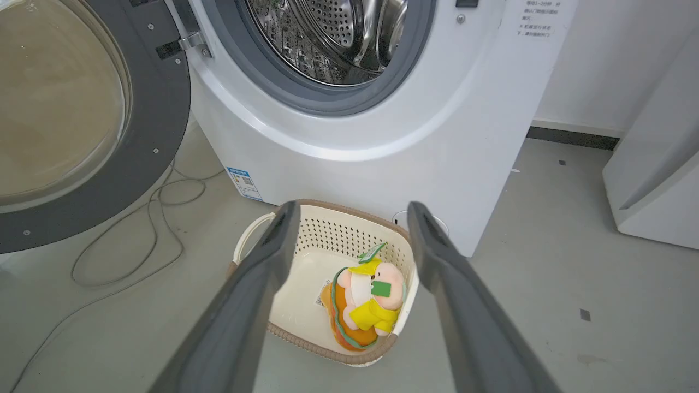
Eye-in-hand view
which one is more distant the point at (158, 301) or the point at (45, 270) point at (45, 270)
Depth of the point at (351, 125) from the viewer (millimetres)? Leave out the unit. 449
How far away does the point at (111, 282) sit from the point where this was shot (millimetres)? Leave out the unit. 647
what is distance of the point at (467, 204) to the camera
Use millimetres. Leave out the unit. 450
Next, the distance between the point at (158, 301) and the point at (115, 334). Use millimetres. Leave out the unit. 99
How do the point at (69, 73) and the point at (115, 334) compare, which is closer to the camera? point at (69, 73)
